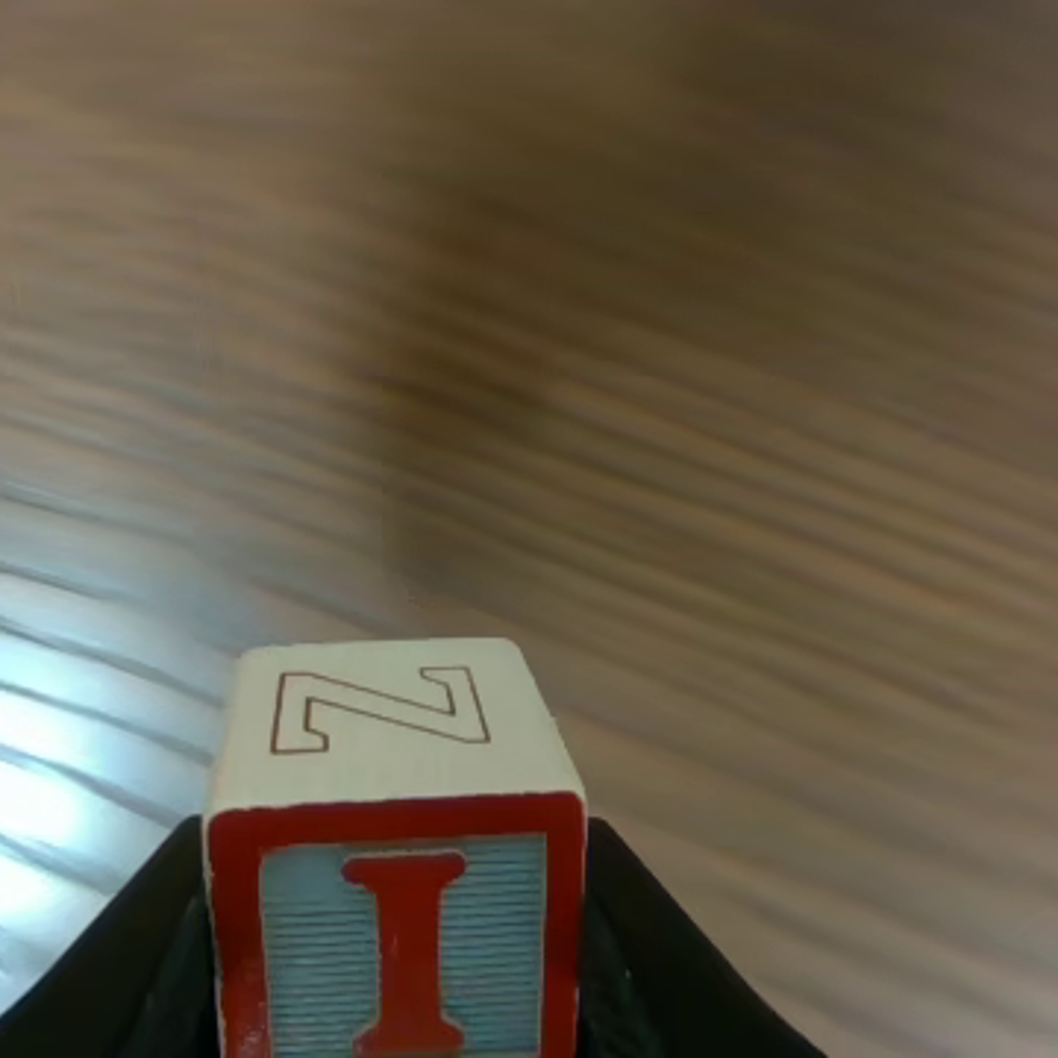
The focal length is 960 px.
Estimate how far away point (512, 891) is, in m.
0.07
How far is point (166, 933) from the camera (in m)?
0.07
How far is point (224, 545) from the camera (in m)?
0.16
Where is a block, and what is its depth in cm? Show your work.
Position in the image: (398, 792)
Edge pixels: (207, 847), (583, 847)
Apparent size = 583 − 207 = 376 px
Real size ≈ 2.9 cm
Depth = focal length × real size ÷ apparent size = 960 × 2.9 ÷ 376 = 7.4 cm
